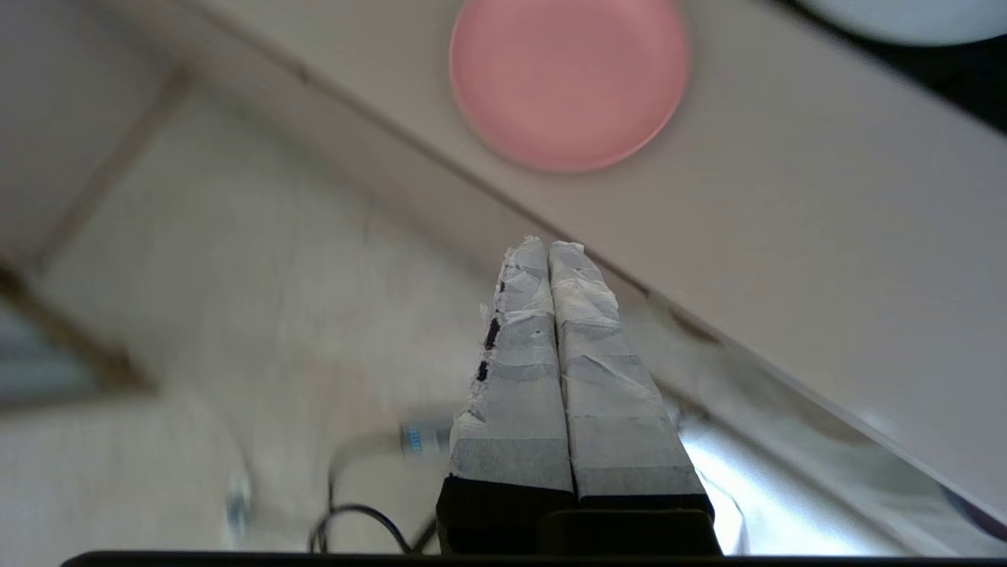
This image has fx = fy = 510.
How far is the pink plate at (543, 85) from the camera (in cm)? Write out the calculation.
Actual size ≈ 19.4 cm
Edges: (452, 85), (684, 85)
Apparent size = 684 - 452 = 232 px
Depth = focal length · actual size / apparent size = 510 · 19.4 / 232 = 42.6 cm
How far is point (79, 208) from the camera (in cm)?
140.8
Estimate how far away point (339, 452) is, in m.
1.311
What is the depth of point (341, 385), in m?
1.333
